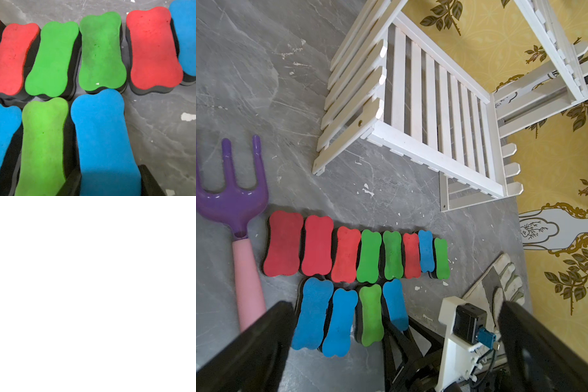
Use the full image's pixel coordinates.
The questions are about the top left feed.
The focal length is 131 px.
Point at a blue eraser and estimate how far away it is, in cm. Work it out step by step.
Position in the image: (104, 137)
Opposite edges: (78, 153), (131, 148)
Size in the image = sqrt((131 - 78)^2 + (153 - 148)^2) = 53 px
True size ≈ 3.4 cm
Distance from the camera = focal length * true size / size in the image = 131 * 3.4 / 53 = 8.4 cm
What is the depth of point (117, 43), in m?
0.108
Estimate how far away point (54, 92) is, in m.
0.105
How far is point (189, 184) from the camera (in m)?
0.094
